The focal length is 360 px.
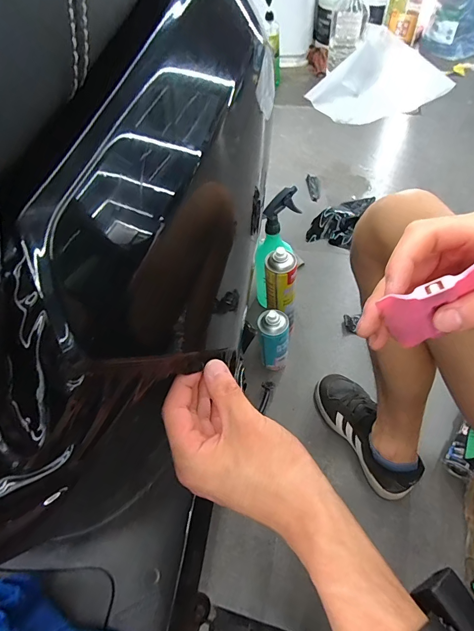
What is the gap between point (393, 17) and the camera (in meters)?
1.638

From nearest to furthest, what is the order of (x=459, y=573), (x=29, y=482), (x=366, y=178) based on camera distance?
1. (x=29, y=482)
2. (x=459, y=573)
3. (x=366, y=178)

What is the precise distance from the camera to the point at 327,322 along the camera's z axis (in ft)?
3.070

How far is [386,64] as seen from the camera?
157.7 cm

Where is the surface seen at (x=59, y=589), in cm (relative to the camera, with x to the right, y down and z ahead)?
(-15.3, 24.3, 32.1)

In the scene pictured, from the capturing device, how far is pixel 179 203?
407 millimetres

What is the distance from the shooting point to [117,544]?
13.21 inches

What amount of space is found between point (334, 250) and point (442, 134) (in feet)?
2.567

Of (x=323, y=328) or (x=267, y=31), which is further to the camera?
(x=267, y=31)

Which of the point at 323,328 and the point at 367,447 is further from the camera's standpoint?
the point at 323,328

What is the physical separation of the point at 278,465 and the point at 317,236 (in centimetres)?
97.2

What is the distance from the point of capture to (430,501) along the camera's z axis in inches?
25.66

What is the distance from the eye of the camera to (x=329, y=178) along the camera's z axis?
1276 mm

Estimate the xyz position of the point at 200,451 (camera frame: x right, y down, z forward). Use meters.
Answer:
(-0.023, 0.092, 0.241)

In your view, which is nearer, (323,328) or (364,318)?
(364,318)

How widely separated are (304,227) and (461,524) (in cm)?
86.8

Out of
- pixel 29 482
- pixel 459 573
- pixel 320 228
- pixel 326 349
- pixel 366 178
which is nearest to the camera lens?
pixel 29 482

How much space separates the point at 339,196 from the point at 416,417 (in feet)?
2.886

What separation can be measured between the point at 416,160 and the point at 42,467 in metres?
1.482

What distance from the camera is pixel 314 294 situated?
3.227 ft

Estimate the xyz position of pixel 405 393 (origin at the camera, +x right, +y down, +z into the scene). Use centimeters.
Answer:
(25.5, 11.8, 51.4)

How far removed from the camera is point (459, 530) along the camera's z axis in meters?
0.614

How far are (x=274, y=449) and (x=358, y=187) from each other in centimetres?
122.0
